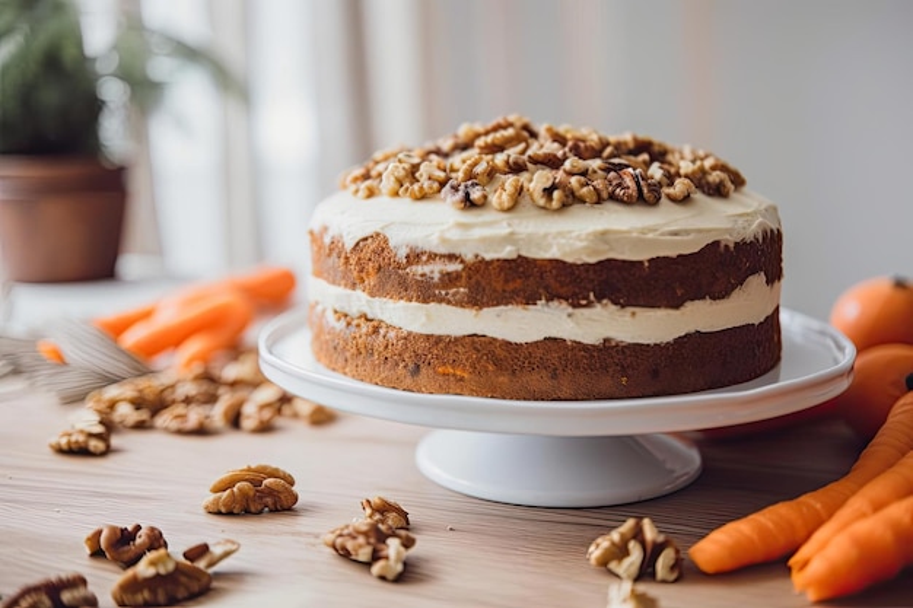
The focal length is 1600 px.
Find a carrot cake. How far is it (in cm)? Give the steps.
Position in the image: (547, 266)
Edges: (311, 266), (779, 270)
Apparent size = √((779 - 311)² + (270 - 266)²) = 468 px
Real size ≈ 20.0 cm
Distance = focal length · real size / apparent size = 1600 · 20.0 / 468 = 68.4 cm
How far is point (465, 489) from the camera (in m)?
0.709
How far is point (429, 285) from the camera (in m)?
0.683
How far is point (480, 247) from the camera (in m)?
0.668
